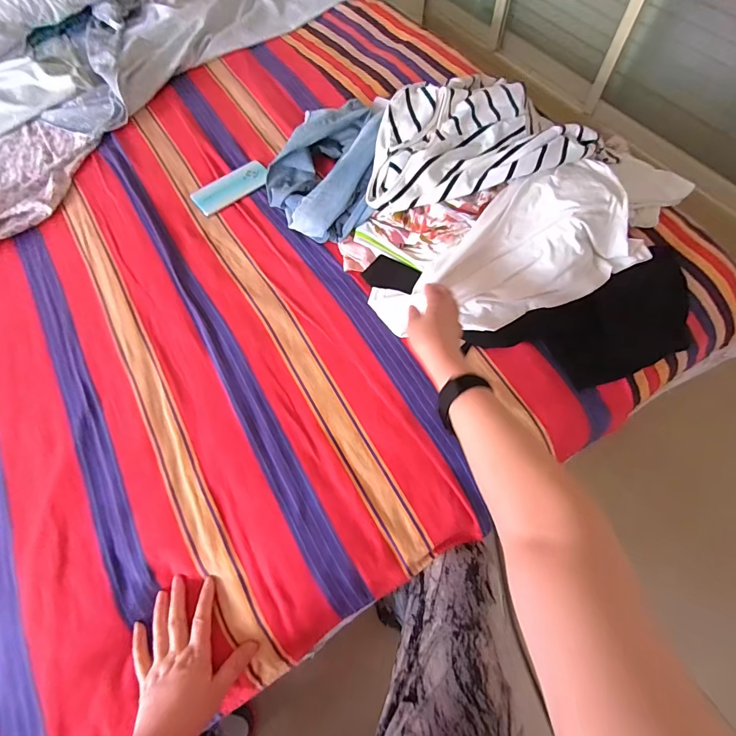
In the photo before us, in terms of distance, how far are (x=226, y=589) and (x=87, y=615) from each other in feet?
0.538

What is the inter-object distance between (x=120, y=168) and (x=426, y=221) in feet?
2.098

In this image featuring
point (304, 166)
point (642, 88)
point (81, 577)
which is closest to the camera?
point (81, 577)

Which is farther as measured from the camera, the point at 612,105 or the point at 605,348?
the point at 612,105

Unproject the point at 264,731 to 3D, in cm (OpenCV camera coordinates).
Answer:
(-22.6, 79.7, 87.4)

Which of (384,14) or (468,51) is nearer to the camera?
(384,14)

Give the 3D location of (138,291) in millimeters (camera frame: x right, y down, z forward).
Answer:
(-385, -128, 673)

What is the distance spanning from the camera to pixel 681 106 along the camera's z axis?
3.921 ft

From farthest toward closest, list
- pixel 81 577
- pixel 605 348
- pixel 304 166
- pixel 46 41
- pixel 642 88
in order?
pixel 642 88 → pixel 46 41 → pixel 304 166 → pixel 605 348 → pixel 81 577

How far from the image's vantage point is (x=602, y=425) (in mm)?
598

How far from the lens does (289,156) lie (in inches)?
29.75

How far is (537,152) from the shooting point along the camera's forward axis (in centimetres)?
62.6

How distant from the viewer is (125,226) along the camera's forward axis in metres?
0.743

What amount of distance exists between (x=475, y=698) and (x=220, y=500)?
0.369 meters

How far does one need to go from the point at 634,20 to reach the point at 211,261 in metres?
1.442

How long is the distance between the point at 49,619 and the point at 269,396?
14.24 inches

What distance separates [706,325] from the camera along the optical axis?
0.652 metres

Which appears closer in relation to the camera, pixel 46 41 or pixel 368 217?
pixel 368 217

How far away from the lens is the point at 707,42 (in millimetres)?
1087

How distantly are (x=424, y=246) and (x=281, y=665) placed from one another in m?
0.620

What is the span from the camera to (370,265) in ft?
2.235

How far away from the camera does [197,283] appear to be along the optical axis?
680 mm

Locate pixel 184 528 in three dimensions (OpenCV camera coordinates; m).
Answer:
(-0.233, 0.204, 0.508)
